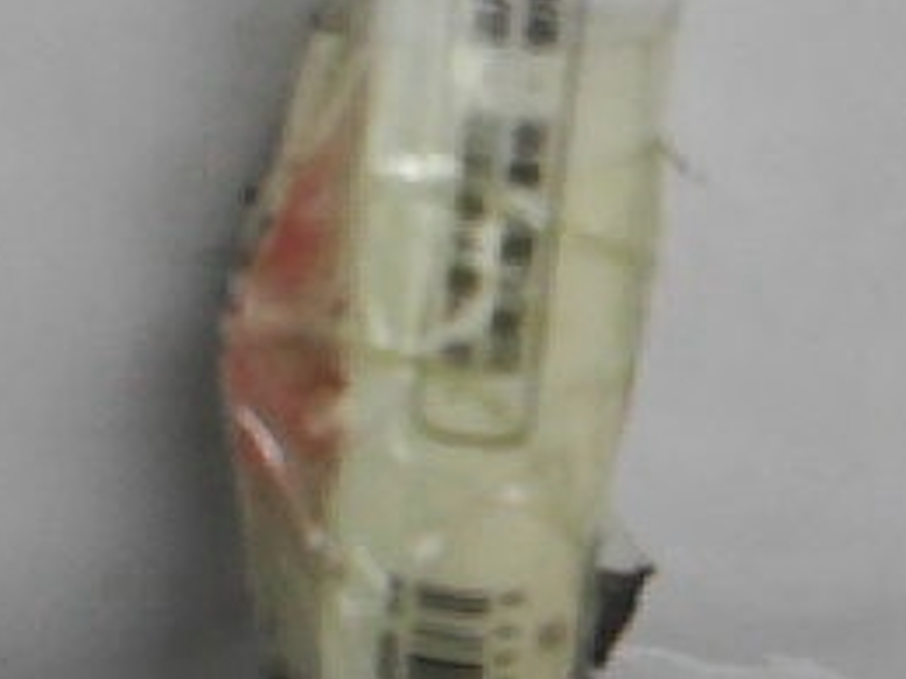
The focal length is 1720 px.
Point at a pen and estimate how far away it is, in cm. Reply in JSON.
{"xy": [515, 197], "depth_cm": 8.9}
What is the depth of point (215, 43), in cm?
11.0
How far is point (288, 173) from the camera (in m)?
0.103
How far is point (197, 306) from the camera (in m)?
0.117
